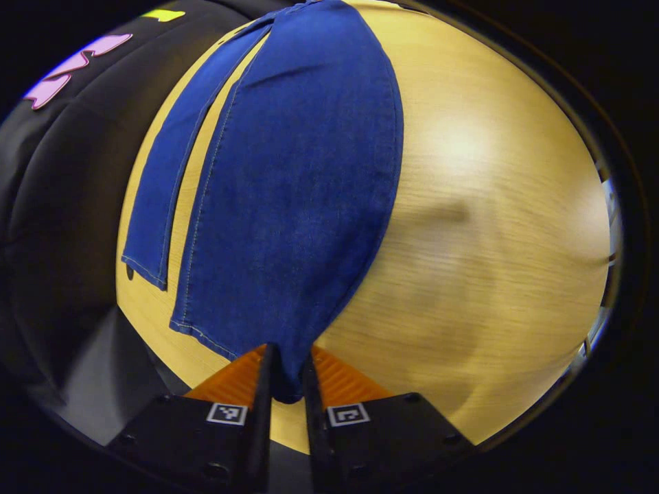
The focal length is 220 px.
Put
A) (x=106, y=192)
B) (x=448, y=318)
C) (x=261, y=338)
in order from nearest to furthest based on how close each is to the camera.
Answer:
(x=448, y=318), (x=261, y=338), (x=106, y=192)

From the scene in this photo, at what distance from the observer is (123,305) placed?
1.020 ft

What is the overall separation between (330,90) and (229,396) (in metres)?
0.235

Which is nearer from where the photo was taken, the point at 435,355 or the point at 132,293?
the point at 435,355

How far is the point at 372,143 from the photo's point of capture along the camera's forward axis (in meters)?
0.128

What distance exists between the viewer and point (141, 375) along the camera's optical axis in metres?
0.291

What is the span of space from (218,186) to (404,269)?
6.83 inches

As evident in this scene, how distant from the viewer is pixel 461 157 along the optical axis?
0.110 meters

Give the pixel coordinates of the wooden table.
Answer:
(484,226)

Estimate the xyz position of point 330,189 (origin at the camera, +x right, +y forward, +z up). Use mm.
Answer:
(2, 138, 42)

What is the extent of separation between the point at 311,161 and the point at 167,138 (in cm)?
31.5

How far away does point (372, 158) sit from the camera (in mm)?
129

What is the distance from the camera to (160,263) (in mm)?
224

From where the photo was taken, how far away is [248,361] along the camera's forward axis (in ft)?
0.347

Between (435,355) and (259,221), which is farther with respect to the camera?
(259,221)

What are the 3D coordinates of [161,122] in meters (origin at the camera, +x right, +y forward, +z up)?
(-0.341, 0.294, 0.316)

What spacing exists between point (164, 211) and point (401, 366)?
32.2 cm

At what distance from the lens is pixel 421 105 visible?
0.116m
